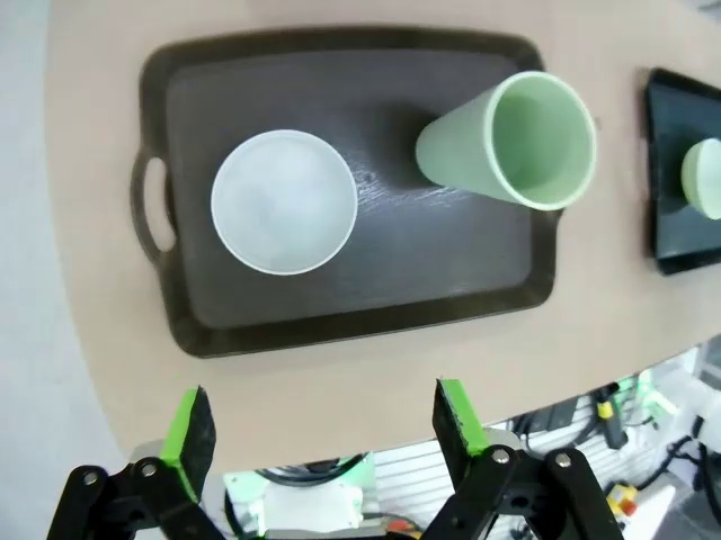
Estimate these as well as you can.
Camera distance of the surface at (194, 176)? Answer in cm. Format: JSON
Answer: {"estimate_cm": 34.4}
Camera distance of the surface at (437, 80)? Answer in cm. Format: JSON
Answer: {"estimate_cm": 36.4}
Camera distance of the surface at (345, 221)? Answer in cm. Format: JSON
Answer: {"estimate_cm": 34.6}
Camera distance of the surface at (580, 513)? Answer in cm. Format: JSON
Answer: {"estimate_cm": 7.5}
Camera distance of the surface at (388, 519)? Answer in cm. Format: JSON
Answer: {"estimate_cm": 62.1}
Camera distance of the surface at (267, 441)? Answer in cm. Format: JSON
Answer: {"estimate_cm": 41.7}
